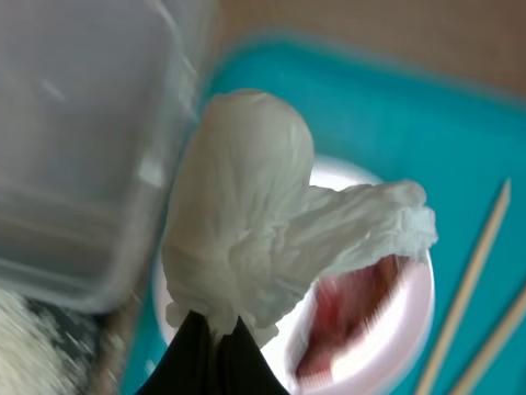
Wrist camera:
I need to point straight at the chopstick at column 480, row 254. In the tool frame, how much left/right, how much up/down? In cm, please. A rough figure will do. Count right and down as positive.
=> 19, 8
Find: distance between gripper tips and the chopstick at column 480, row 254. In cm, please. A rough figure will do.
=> 25
